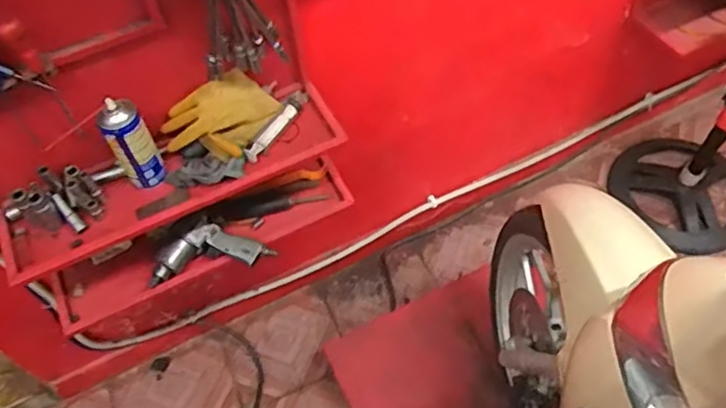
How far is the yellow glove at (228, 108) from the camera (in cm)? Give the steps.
Edge pixels: (241, 70), (167, 152)
Real size ≈ 18.6 cm
Size in the image = √((241 − 167)² + (152 − 70)²) = 110 px
Focal length ≈ 630 px
Depth = focal length × real size / size in the image = 630 × 18.6 / 110 = 106.5 cm
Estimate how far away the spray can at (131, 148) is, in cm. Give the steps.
Edge pixels: (106, 97), (155, 186)
Real size ≈ 16.5 cm
Size in the image = √((155 − 106)² + (186 − 97)²) = 102 px
Depth = focal length × real size / size in the image = 630 × 16.5 / 102 = 101.9 cm
